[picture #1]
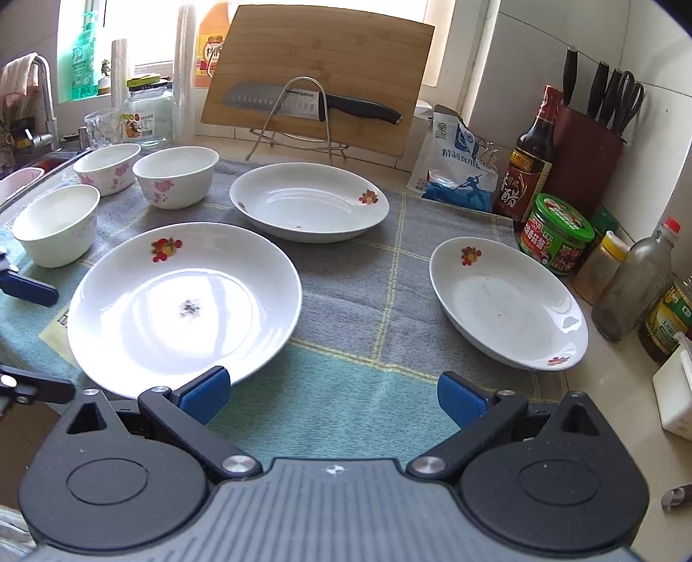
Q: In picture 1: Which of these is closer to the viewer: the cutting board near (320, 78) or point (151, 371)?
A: point (151, 371)
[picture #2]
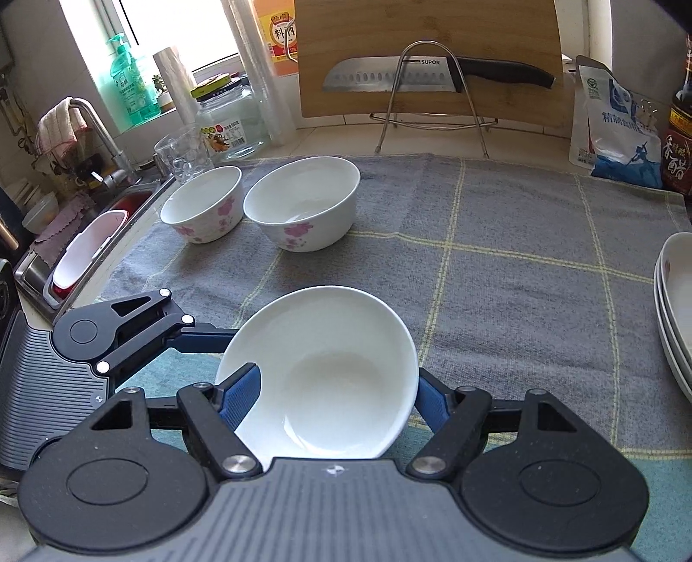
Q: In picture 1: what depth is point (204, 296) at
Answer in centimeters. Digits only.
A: 24.6
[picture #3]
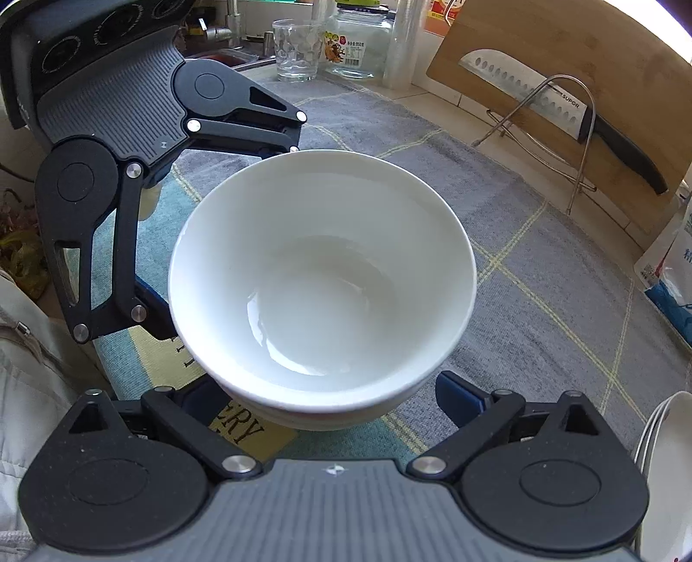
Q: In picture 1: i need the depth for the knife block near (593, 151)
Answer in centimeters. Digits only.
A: 33.6
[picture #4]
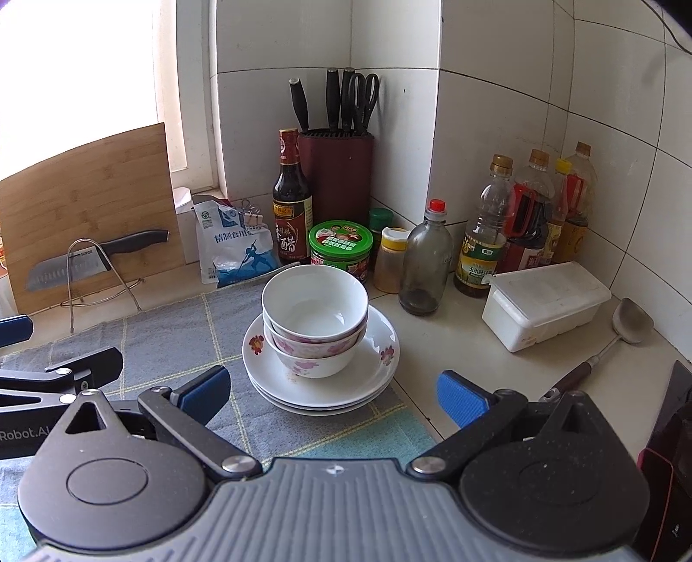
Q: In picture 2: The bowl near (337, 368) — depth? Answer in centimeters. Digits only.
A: 16.5
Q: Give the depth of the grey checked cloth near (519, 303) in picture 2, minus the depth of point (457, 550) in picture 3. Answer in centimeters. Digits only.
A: 18.0
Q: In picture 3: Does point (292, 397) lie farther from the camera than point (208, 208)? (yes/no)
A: no
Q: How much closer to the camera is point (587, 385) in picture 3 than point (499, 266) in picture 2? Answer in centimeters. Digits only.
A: 5.7
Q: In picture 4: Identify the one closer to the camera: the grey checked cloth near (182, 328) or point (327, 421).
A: point (327, 421)
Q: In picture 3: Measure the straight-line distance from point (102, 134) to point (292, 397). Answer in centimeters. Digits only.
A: 13.6
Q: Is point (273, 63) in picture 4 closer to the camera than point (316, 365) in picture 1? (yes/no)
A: no
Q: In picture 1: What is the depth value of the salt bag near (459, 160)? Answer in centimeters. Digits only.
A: 43.7
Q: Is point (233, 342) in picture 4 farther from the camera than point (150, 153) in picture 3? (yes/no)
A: yes
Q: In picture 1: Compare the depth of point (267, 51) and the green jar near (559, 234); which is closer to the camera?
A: green jar near (559, 234)
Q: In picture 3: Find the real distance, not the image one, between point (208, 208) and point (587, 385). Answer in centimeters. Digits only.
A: 27.1
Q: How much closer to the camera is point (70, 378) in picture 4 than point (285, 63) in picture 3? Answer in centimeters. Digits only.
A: 28.3
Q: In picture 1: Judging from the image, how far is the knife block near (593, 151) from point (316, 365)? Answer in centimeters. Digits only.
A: 50.0
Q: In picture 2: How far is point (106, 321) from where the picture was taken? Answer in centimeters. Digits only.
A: 15.2
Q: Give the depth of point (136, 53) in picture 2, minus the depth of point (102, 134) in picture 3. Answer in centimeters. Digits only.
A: 42.3
